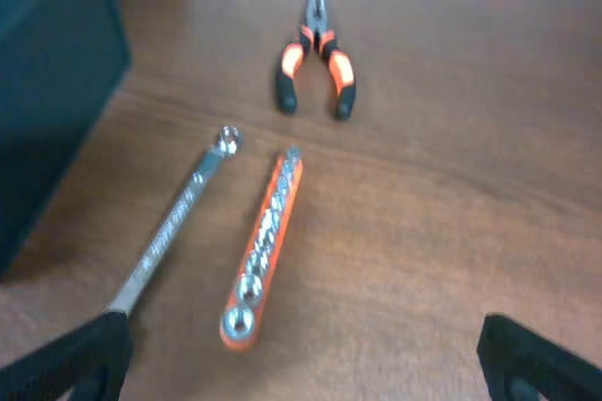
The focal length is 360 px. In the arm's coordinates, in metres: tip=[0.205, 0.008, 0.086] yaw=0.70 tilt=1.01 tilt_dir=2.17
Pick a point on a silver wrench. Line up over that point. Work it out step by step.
Silver wrench: at (230, 143)
Where the gripper would land: (272, 378)
Error right in the picture: about -0.036 m
Error up in the picture: about 0.143 m
Picture right, in the arm's axes = (cos(yaw), sin(yaw)) = (cos(0.70), sin(0.70)) = (0.765, 0.644)
Picture up, in the arm's axes = (-sin(yaw), cos(yaw)) = (-0.644, 0.765)
Move = error right * picture right + error up * picture up = -0.036 * (0.765, 0.644) + 0.143 * (-0.644, 0.765) = (-0.120, 0.086) m
Goal = tip + move = (0.205, 0.008) + (-0.120, 0.086) = (0.085, 0.094) m
Distance to move = sqrt((-0.120)^2 + 0.086^2) = 0.148 m
Lined up before the move (within 0.02 m)? 0.148 >= 0.02, so no
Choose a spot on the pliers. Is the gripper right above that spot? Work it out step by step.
Pliers: at (316, 35)
Where the gripper would land: (272, 378)
Error right in the picture: about 0.022 m
Error up in the picture: about 0.270 m
Picture right, in the arm's axes = (cos(yaw), sin(yaw)) = (cos(0.70), sin(0.70)) = (0.765, 0.644)
Picture up, in the arm's axes = (-sin(yaw), cos(yaw)) = (-0.644, 0.765)
Move = error right * picture right + error up * picture up = 0.022 * (0.765, 0.644) + 0.270 * (-0.644, 0.765) = (-0.157, 0.221) m
Goal = tip + move = (0.205, 0.008) + (-0.157, 0.221) = (0.048, 0.229) m
Distance to move = sqrt((-0.157)^2 + 0.221^2) = 0.271 m
Lined up (within 0.02 m)? 0.271 >= 0.02, so no
